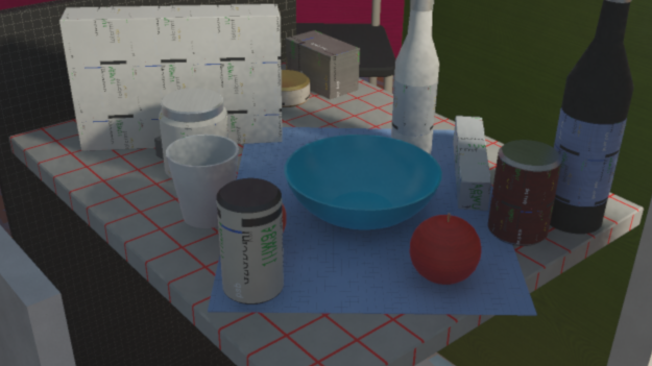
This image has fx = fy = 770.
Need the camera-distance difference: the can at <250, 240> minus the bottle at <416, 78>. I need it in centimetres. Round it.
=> -27 centimeters.
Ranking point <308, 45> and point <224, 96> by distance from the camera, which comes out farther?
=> Point <308, 45>.
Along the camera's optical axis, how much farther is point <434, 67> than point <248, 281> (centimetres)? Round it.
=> 25 centimeters.
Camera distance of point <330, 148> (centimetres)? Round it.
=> 104 centimeters.
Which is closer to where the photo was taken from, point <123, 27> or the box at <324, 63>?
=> Point <123, 27>.
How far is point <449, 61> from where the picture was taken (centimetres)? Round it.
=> 156 centimeters.
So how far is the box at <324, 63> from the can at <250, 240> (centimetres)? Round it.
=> 57 centimeters.
